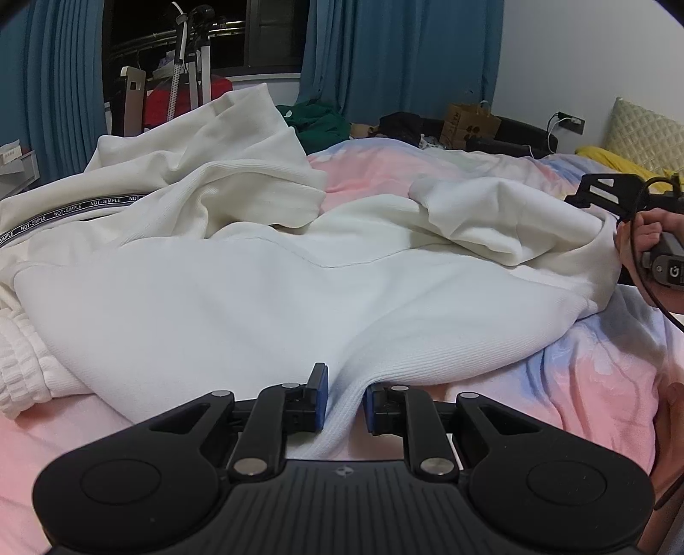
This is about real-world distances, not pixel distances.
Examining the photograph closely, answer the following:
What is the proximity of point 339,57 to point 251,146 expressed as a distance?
1720mm

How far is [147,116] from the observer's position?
106.6 centimetres

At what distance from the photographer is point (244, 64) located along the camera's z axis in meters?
1.582

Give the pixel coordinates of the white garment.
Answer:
(273, 299)

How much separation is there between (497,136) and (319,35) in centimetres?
135.9

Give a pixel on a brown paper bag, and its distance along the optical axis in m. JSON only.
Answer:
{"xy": [470, 124], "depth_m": 1.813}

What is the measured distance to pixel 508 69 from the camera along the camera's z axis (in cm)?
185.1

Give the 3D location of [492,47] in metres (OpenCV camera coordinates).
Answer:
(1.205, -1.999, 1.792)

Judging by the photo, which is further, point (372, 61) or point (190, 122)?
point (372, 61)

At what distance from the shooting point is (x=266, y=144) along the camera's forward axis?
328 millimetres

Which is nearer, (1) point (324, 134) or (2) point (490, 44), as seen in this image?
(1) point (324, 134)

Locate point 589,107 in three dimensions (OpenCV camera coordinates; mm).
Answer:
(1589, -1218, 1338)

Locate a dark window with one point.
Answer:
(278, 37)

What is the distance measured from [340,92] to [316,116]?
43.3 centimetres

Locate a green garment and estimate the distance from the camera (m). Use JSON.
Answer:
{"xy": [318, 121], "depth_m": 1.343}

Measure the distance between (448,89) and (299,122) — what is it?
1363mm

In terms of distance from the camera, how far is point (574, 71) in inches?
51.85

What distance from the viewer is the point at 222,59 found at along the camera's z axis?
1.565m

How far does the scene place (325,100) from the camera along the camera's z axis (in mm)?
1665

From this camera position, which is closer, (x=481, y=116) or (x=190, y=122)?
(x=190, y=122)

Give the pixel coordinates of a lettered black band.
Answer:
(64, 213)

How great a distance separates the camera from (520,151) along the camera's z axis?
4.261 ft
